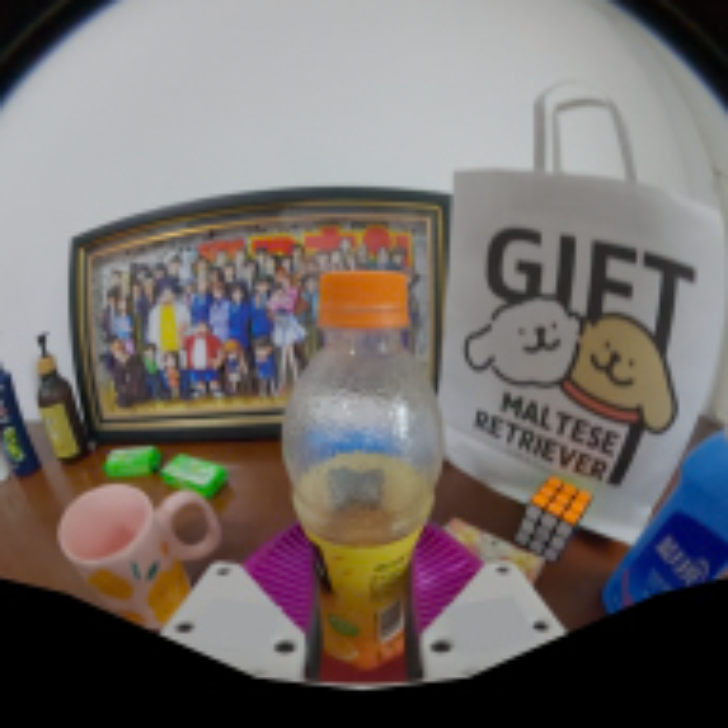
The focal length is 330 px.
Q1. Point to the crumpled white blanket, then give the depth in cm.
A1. I don't see a crumpled white blanket.

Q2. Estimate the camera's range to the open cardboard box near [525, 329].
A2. There isn't an open cardboard box in this view.

